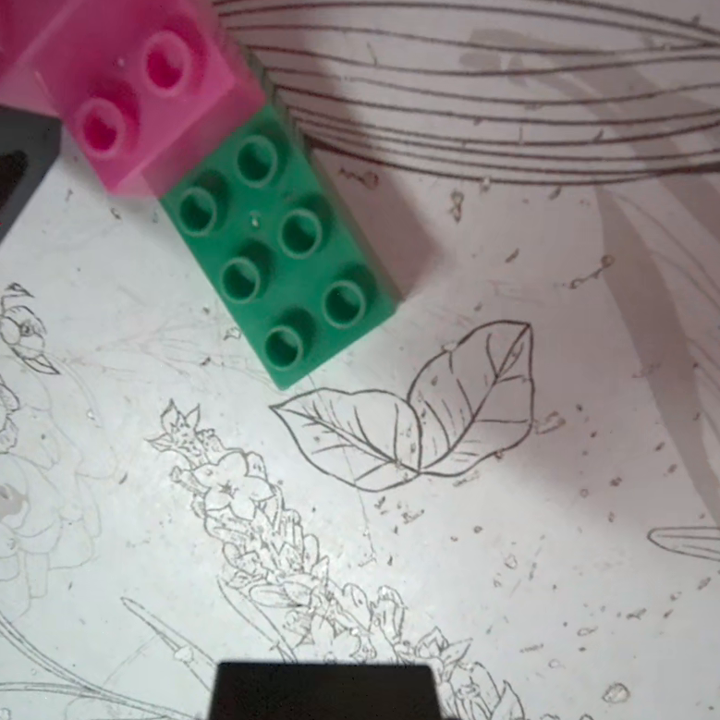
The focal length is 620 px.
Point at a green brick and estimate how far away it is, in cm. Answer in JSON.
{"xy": [260, 216], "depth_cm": 13.2}
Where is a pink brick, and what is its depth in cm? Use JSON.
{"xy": [75, 19], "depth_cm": 9.4}
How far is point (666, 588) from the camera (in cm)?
15.3
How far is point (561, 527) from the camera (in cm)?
15.5
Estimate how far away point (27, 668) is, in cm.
20.4
